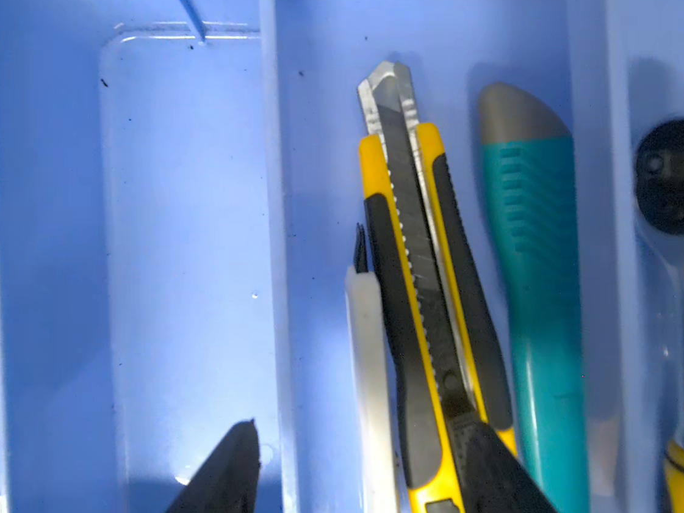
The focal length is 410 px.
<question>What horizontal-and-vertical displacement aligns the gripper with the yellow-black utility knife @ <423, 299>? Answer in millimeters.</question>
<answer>I'd say 21 mm to the right and 4 mm up.</answer>
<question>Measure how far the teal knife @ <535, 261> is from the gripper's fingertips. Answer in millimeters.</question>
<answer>The teal knife @ <535, 261> is 82 mm away.</answer>
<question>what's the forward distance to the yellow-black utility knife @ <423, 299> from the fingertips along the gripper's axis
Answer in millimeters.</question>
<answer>Close to 45 mm.</answer>
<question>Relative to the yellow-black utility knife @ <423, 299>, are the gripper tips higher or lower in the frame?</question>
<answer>In the frame, the gripper tips appear lower than the yellow-black utility knife @ <423, 299>.</answer>
